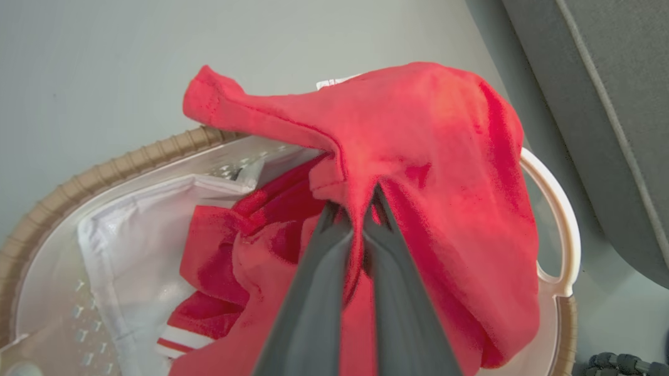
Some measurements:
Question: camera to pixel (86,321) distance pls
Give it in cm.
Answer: About 16.4 cm.

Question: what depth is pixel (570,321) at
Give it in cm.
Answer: About 20.2 cm.

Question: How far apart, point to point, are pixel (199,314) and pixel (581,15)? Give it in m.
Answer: About 0.440 m.

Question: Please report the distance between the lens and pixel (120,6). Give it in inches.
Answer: About 11.0 in.

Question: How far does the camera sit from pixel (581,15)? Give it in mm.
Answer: About 287 mm.

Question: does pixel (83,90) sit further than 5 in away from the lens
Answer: Yes.

